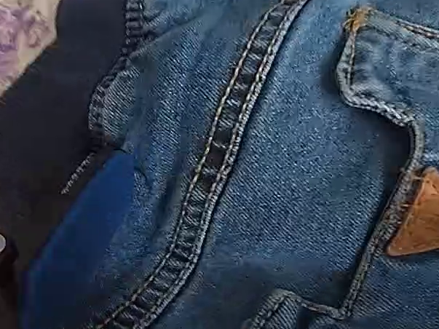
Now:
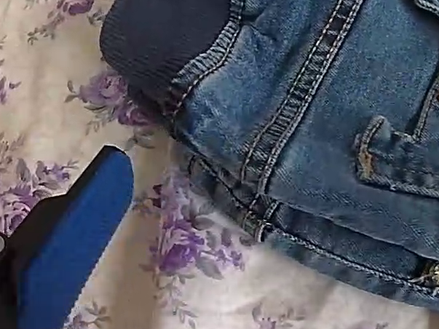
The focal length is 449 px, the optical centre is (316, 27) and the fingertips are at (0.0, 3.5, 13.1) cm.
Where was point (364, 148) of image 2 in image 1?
out of view
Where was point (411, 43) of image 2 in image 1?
[339, 167]
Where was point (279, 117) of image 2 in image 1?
[151, 285]
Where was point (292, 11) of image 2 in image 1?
[152, 143]
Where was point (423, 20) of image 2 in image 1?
[361, 121]
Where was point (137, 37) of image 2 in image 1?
[3, 180]
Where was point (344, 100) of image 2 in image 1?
[237, 263]
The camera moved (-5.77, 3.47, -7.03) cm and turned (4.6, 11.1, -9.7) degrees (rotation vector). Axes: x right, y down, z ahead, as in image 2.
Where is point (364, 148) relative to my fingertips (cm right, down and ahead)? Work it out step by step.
Match in image 1: out of view, so can't triangulate
Depth by eye ≈ 14.0 cm
Right of the camera = (x - centre x) * depth / focal length = (364 - 316) * 14.0 / 449 = 1.5 cm
Down from the camera = (y - centre y) * depth / focal length = (148 - 27) * 14.0 / 449 = 3.8 cm
Offset = (right, down, depth) - fingertips = (1.5, 3.8, 14.0) - (0.0, 3.5, 13.1) = (1.5, 0.3, 0.9) cm
Would the fingertips close on that exact spot? maybe
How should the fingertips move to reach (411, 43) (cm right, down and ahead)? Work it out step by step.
Match in image 1: (339, 167)
Lens distortion: small
With the camera's turn undone = (339, 167) rotated by (-4.6, -11.1, 9.7) degrees = (223, 204)
Parallax in x = 223 - 411 = -188 px
Pixels from centre = 223 - 316 = -93 px
Depth = (focal length * move right - pixels from centre * move ahead) / parallax = (449 * (-5.77) - (-93) * (-7.03)) / (-188) = (-2590.73 - 653.79) / (-188) = -3244.52 / (-188) = 17.3 cm
Right of the camera = (x - centre x) * depth / focal length = (411 - 316) * 17.3 / 449 = 3.7 cm
Down from the camera = (y - centre y) * depth / focal length = (43 - 27) * 17.3 / 449 = 0.6 cm
Offset = (right, down, depth) - fingertips = (3.7, 0.6, 17.3) - (0.0, 3.5, 13.1) = (3.7, -2.9, 4.2) cm
Would the fingertips close on that exact spot? no
